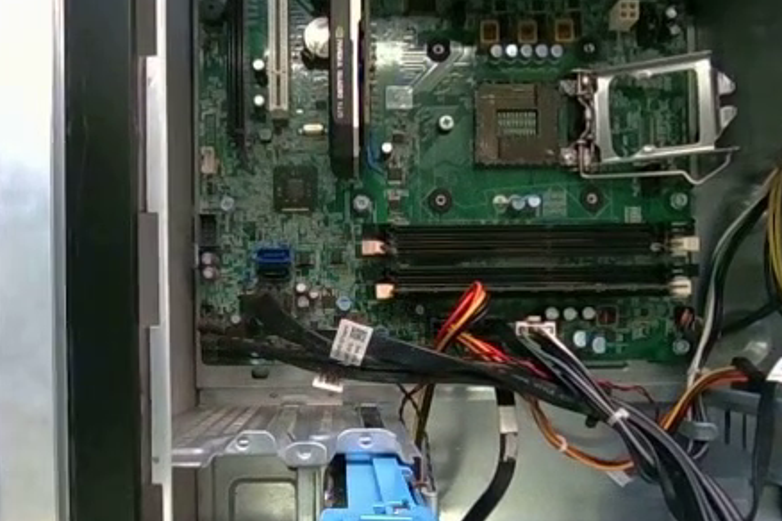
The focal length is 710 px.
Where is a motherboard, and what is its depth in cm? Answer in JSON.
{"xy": [457, 91], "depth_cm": 34.9}
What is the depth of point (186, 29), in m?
0.345
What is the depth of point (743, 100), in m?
0.314
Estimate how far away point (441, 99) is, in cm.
34.9
